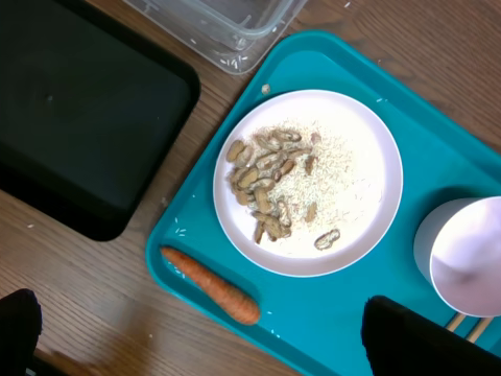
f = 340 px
claw tip to the white plate at (316, 104) distance	28.7 cm
end effector to the bowl at (474, 249) axial	22.2 cm
L/R of the carrot at (230, 298) w.r.t. gripper	Right
the bowl at (474, 249) left-right relation to gripper	Right
